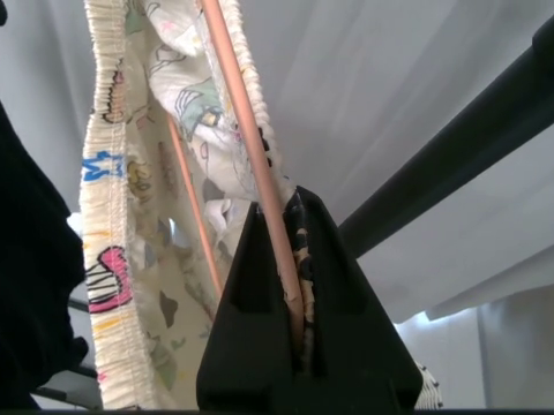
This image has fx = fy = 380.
* **pixel (148,48) depth (from camera):** 17.6 cm
* **which farther pixel (413,140) vs pixel (480,391):** Pixel (480,391)
* **pixel (463,384) depth from viewpoint:** 119.6 cm
* **farther item, pixel (157,69) vs pixel (440,368):** Pixel (440,368)
